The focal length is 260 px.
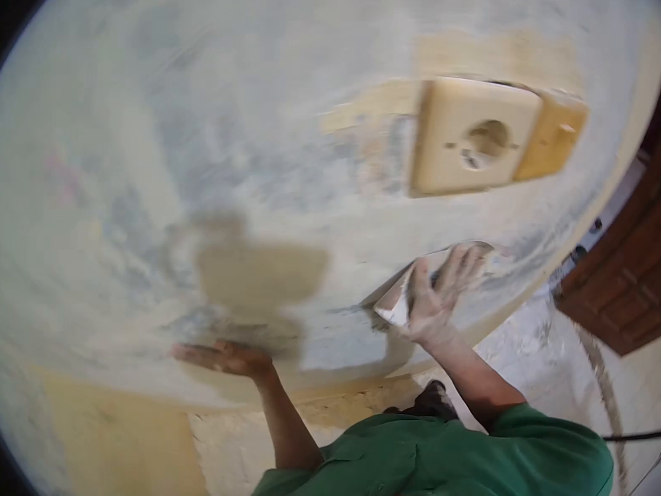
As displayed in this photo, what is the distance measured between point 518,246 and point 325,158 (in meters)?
0.302

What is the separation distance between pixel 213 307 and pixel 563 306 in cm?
202.9

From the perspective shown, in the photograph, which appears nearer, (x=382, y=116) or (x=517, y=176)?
(x=382, y=116)

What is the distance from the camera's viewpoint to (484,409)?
298 mm

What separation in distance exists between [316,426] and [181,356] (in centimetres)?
126.5

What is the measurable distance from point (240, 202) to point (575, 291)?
1.953 metres

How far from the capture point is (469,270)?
0.274 meters

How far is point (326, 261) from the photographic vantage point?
0.716ft

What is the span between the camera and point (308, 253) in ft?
0.671

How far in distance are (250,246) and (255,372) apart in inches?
9.76

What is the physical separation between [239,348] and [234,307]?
0.399 feet

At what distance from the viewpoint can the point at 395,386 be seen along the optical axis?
1.294 m

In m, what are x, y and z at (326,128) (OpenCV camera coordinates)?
(-0.003, -0.062, 0.125)

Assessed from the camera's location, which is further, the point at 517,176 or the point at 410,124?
the point at 517,176

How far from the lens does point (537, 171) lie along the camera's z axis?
0.502 ft

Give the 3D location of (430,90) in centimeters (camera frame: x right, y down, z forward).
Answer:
(5.0, -8.3, 10.9)

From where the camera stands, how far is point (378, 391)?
1.286m

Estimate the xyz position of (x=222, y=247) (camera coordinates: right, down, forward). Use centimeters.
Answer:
(-7.9, -0.1, 17.7)

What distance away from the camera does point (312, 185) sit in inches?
6.05

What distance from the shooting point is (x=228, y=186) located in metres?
0.139
